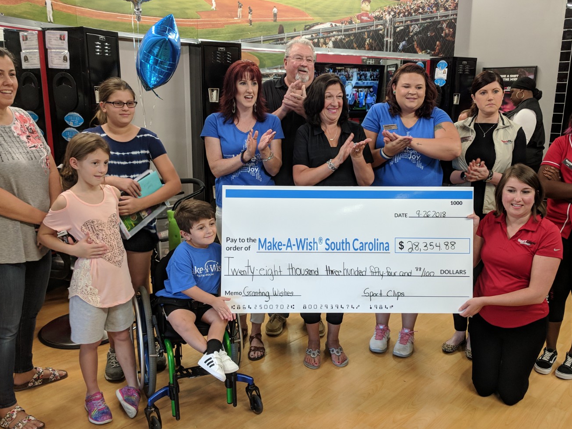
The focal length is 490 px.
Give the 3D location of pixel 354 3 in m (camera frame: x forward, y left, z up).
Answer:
(7.32, -1.03, 3.16)

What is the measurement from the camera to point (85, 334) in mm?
2219

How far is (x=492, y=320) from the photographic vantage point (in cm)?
250

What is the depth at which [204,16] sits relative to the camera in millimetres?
6448

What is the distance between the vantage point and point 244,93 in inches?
103

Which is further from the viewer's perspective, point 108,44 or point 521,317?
point 108,44

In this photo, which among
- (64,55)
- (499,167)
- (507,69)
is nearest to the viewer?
(499,167)

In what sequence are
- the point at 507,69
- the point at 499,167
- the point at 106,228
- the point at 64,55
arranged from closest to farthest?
the point at 106,228 < the point at 499,167 < the point at 64,55 < the point at 507,69

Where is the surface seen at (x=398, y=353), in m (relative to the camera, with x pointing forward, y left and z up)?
(2.95, -0.69, -0.84)

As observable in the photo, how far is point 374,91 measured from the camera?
6.50 meters

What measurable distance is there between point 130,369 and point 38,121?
2188 millimetres

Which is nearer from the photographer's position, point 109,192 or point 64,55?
point 109,192

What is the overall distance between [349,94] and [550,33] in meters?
2.87

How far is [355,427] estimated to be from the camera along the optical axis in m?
2.31

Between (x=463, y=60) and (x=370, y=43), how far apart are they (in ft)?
4.70

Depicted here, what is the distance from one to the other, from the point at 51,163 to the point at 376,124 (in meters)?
1.68

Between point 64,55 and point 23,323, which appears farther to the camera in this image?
point 64,55

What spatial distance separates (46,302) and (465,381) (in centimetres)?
304

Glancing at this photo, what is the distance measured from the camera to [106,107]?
2407mm

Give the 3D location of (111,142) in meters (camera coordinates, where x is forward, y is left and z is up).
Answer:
(2.43, 0.85, 0.35)

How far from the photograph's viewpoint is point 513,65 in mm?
6866

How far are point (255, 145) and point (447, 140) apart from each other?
102 cm

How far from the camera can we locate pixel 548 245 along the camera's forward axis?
7.58 feet
